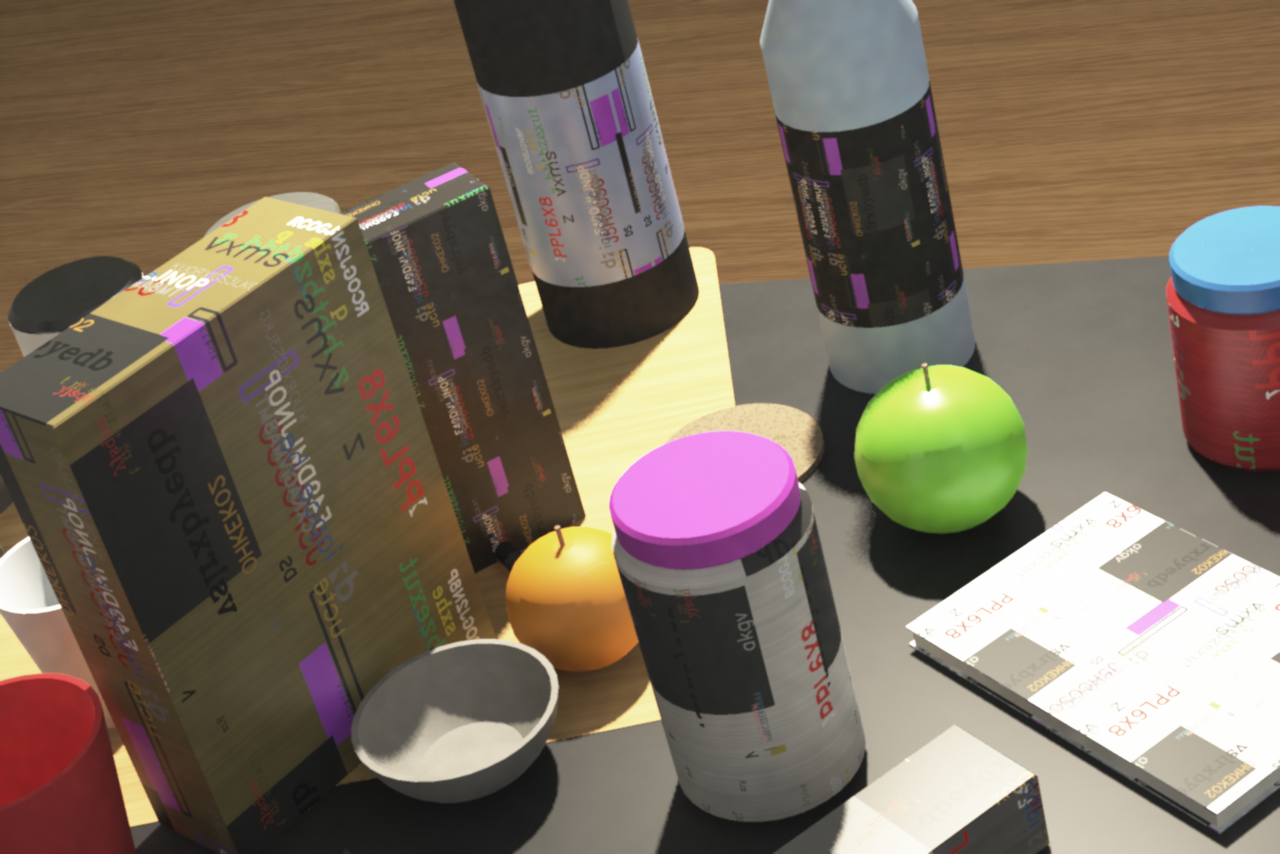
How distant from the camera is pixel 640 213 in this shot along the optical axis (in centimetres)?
124.9

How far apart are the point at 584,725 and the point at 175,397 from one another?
237mm

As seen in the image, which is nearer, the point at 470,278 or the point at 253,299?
the point at 253,299

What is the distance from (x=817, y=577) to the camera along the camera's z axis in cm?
90.1

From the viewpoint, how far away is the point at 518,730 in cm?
102.1

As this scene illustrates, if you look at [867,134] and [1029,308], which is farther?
[1029,308]

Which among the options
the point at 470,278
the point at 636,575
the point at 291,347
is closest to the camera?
the point at 636,575

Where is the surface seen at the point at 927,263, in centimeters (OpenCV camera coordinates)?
(14.1, -8.0, 114.9)

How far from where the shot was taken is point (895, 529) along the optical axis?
108.9cm

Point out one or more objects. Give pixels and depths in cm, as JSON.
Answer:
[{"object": "bowl", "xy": [458, 720], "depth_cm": 103.4}]

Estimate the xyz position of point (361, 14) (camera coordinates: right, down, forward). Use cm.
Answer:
(-44.9, -66.6, 378.1)

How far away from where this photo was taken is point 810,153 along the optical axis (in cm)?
112.0

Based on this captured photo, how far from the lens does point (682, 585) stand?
0.876 meters

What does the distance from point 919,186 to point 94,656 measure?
0.446 m

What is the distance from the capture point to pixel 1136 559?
1014mm

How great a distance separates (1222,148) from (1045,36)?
435 millimetres

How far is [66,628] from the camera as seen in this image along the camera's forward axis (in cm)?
105.4

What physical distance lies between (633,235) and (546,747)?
340 millimetres
